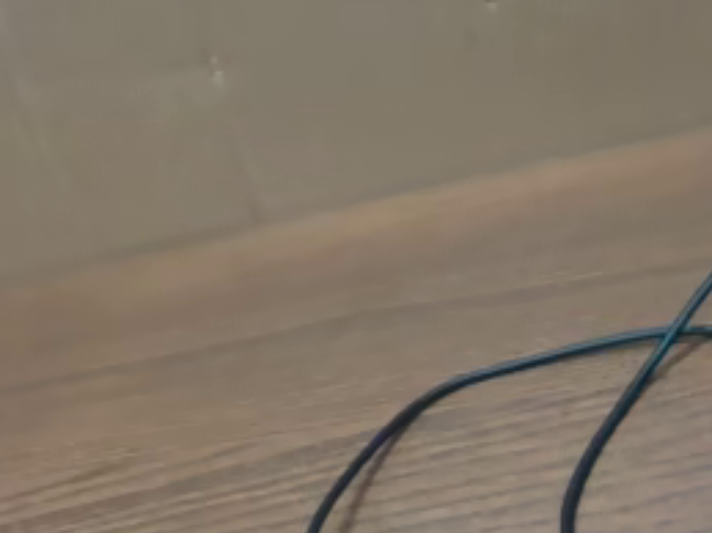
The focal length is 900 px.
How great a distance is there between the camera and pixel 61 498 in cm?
43.3

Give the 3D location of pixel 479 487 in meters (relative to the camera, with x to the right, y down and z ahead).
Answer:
(0.049, 0.088, 0.363)

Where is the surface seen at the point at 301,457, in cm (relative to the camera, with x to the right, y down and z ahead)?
(-2.5, 8.7, 41.0)

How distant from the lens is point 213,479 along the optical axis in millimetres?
413

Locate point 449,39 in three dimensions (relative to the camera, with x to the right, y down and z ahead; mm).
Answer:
(61, -149, 581)

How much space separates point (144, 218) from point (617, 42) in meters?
0.35

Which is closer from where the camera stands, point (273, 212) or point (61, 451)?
point (61, 451)

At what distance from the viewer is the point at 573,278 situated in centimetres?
47.4

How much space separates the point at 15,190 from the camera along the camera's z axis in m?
0.66

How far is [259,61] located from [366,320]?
0.689 ft

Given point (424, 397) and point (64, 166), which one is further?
point (64, 166)

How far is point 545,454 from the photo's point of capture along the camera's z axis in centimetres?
36.8

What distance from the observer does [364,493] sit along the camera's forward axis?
0.38 m

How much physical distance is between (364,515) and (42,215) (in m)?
0.41

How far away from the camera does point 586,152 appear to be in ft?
1.99

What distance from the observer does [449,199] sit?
1.978 ft

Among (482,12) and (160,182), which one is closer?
(482,12)

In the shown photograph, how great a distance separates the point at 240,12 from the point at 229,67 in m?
0.04

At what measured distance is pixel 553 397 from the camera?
397 millimetres

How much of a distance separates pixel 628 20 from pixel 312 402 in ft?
1.05

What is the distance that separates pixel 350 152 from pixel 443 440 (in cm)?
28.1

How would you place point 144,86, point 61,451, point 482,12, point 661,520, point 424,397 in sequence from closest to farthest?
point 661,520, point 424,397, point 61,451, point 482,12, point 144,86

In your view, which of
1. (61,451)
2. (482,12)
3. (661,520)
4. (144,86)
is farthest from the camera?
(144,86)
